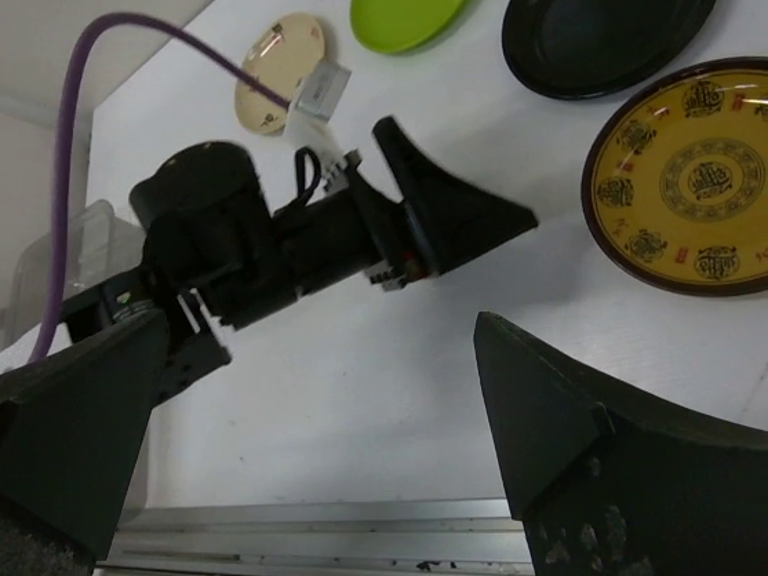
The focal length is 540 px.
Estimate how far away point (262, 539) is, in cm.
52.8
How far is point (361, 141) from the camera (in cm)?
54.5
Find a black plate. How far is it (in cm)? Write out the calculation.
Pixel: (612, 2)
Opposite edges: (506, 14), (708, 14)
Apparent size = 708 - 506 = 202 px
Physical size ~ 14.4 cm
Depth = focal length * physical size / apparent size = 540 * 14.4 / 202 = 38.5 cm
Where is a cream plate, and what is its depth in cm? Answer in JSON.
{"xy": [291, 47], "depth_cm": 64.2}
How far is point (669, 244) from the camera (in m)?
0.343
